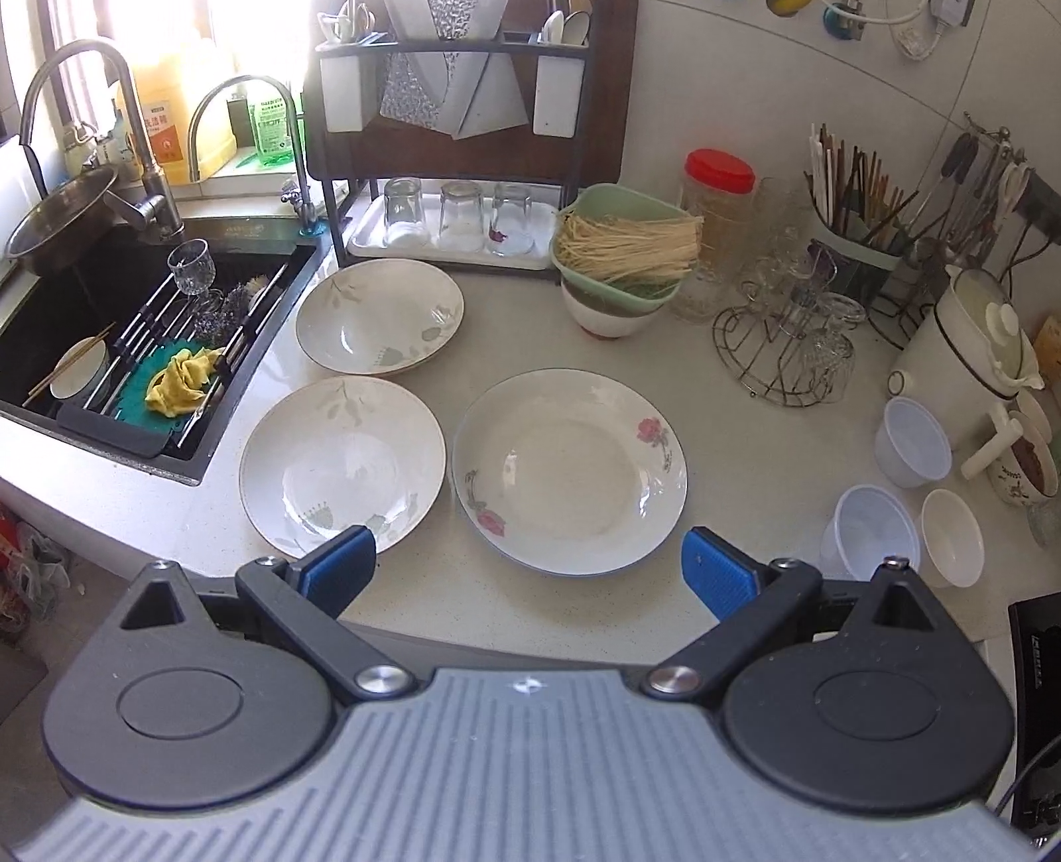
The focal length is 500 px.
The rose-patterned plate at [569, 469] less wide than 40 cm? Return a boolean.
true
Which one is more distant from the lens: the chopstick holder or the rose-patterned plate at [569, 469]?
the chopstick holder
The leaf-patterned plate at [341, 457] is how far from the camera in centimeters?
43.6 cm
